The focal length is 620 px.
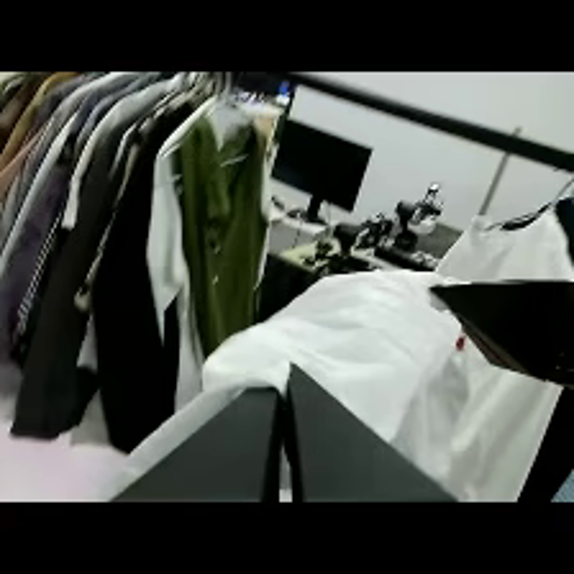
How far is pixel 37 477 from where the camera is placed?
1.02m

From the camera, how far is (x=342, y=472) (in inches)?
4.61

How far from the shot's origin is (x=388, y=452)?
121 mm
